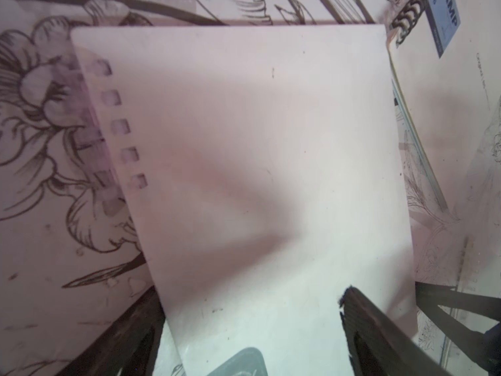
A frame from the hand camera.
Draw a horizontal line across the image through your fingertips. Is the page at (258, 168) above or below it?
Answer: above
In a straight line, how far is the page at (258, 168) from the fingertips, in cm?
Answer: 5.5
